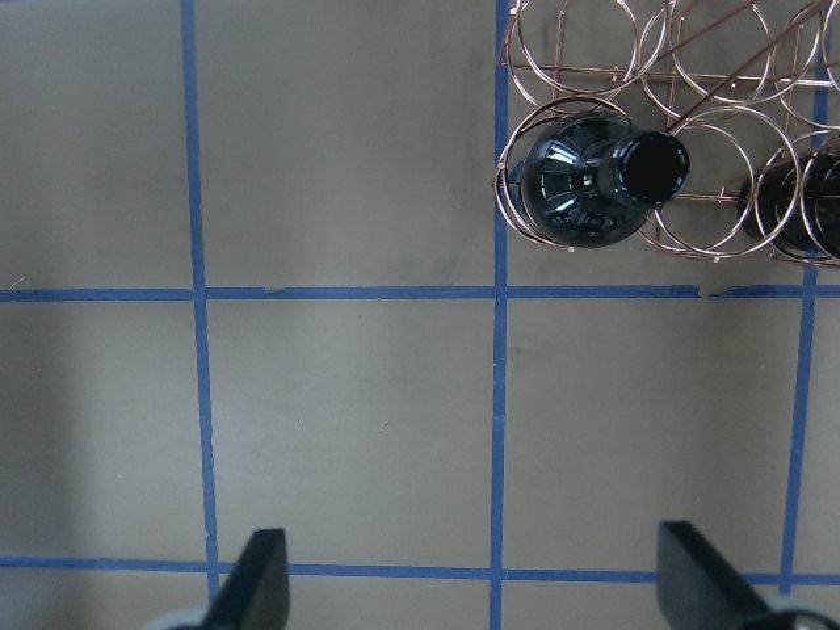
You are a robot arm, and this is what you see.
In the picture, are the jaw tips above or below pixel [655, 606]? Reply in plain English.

In the picture, the jaw tips are above pixel [655, 606].

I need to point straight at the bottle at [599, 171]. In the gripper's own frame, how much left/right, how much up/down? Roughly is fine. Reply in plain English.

The sideways and vertical offset from the gripper's axis to the bottle at [599, 171] is 0.06 m right and 0.11 m up.

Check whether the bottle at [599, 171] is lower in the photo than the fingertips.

No.

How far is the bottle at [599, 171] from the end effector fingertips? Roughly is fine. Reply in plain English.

The distance separating the bottle at [599, 171] from the fingertips is 0.17 m.

